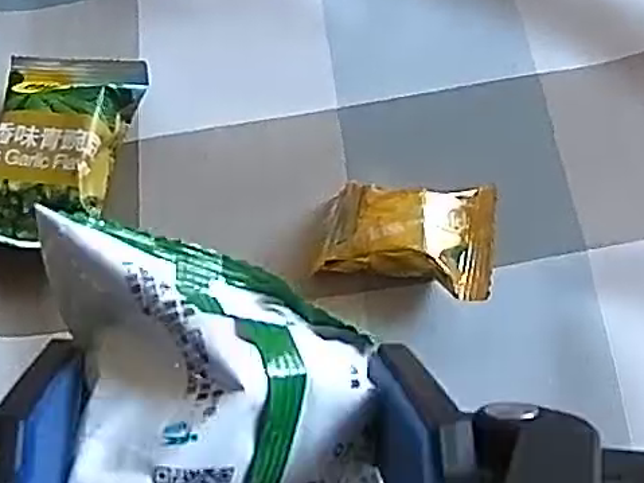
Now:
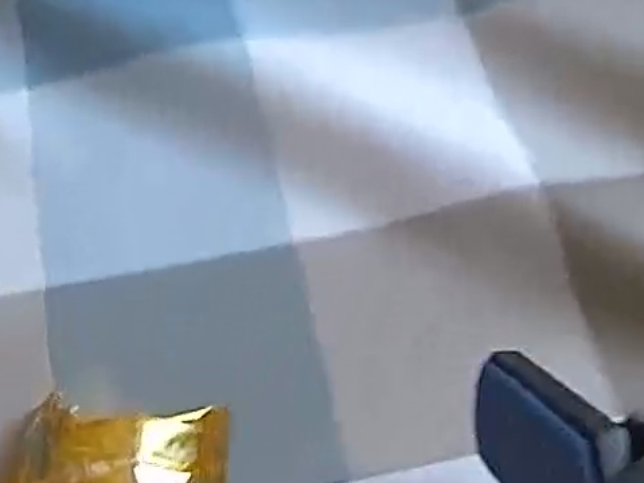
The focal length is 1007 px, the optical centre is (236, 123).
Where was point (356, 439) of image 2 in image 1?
[590, 219]
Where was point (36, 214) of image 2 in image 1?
[329, 52]
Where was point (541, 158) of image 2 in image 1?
out of view
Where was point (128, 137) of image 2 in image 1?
out of view
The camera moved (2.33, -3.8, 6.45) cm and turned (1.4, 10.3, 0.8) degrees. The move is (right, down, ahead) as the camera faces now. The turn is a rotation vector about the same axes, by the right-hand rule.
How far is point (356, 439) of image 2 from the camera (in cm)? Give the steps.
Match in image 1: (590, 219)
Lens distortion: too large to triangulate
Depth ~ 21.6 cm
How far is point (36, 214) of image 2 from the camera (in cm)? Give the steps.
Match in image 1: (329, 52)
Lens distortion: small
Corrected for the turn = (329, 52) rotated by (-1.4, -10.3, -0.8) degrees = (147, 77)
Disparity in y = 77 - 214 = -137 px
Pixels from centre = 77 - 123 = -46 px
Depth = (focal length * move down - pixels from centre * move ahead) / disparity = (1007 * (-3.8) - (-46) * 6.45) / (-137) = (-3826.6 - (-296.7)) / (-137) = -3529.9 / (-137) = 25.8 cm
